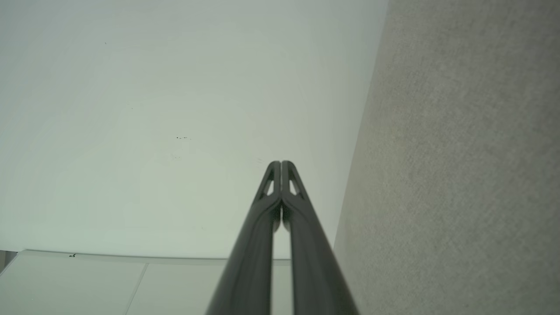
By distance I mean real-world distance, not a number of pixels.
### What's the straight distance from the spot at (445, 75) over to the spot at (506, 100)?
5.8 cm

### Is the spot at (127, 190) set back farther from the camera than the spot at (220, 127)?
yes

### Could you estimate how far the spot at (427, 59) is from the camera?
19.3 cm

